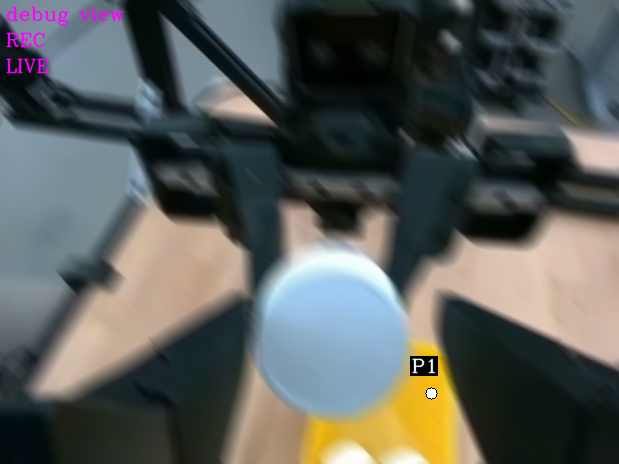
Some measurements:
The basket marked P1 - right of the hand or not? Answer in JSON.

{"result": true}

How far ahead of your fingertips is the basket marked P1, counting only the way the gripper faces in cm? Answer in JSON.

{"result_cm": 23.2}

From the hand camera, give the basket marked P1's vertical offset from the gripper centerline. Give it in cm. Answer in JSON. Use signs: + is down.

{"down_cm": 22.5}

